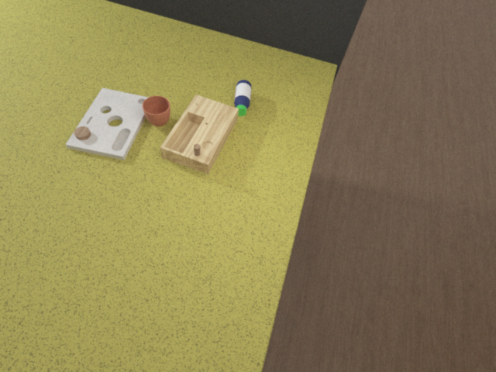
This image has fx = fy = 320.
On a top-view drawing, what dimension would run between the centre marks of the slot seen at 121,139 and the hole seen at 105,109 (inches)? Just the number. 4.5
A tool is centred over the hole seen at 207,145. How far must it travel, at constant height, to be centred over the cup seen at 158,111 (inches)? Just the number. 6.9
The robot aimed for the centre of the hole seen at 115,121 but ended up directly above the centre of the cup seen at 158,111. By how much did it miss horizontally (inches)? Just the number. 4.4
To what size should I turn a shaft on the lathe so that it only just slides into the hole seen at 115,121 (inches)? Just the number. 1.6
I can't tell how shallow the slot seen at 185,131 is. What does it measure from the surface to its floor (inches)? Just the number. 1.4
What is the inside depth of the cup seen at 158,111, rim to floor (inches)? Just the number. 2.0
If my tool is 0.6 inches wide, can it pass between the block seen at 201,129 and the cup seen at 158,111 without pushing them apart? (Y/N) Y.
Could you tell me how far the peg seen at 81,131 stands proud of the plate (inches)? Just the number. 0.5
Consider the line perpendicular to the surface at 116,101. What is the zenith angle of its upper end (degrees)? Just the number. 0
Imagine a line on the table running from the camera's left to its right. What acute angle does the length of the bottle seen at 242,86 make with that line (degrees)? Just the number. 86
